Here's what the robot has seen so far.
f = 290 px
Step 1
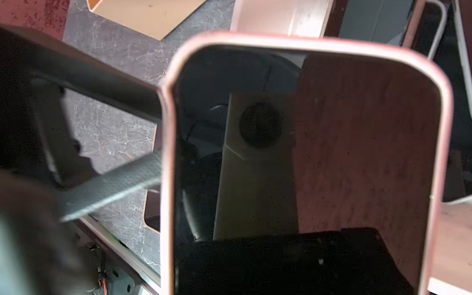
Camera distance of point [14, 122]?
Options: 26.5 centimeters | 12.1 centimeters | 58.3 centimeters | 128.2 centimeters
12.1 centimeters
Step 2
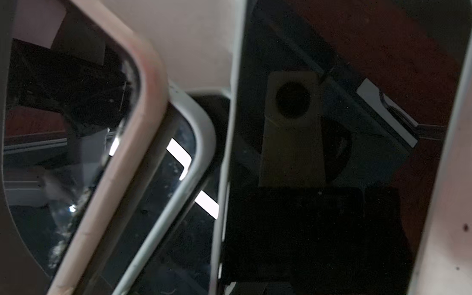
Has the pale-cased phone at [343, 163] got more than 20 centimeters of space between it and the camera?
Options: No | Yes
No
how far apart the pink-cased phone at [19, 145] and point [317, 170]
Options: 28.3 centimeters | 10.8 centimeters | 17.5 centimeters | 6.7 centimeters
10.8 centimeters
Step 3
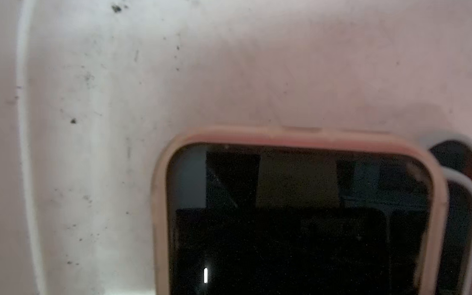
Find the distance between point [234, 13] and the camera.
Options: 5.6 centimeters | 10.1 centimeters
10.1 centimeters
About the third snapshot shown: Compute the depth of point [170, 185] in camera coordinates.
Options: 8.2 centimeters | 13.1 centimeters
8.2 centimeters
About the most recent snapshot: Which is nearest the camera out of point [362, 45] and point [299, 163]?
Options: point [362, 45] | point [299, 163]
point [299, 163]
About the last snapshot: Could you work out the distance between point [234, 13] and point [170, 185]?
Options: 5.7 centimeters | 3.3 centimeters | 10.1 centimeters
5.7 centimeters
